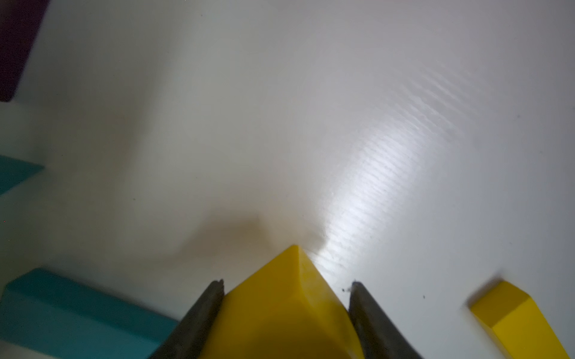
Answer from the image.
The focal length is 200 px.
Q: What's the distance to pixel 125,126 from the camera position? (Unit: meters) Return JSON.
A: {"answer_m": 0.097}
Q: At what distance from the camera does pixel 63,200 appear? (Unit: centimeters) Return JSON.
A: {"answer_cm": 10.2}
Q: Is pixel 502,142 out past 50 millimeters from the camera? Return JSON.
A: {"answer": true}
